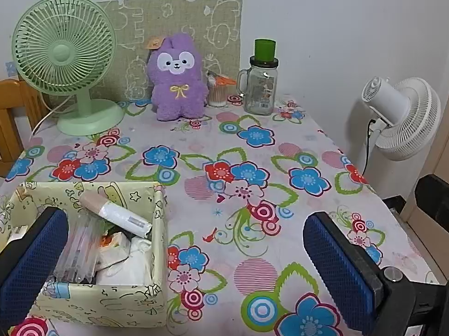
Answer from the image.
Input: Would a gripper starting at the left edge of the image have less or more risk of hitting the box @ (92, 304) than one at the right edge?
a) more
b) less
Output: a
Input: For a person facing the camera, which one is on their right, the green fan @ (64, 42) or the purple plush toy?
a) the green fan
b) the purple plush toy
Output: a
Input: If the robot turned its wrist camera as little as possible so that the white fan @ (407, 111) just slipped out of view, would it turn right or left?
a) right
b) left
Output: b
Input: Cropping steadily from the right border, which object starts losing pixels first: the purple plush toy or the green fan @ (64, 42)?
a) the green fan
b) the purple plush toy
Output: b
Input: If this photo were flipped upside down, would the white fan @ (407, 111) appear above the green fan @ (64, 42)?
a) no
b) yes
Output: b
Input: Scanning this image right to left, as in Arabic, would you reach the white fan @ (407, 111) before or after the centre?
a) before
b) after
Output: a
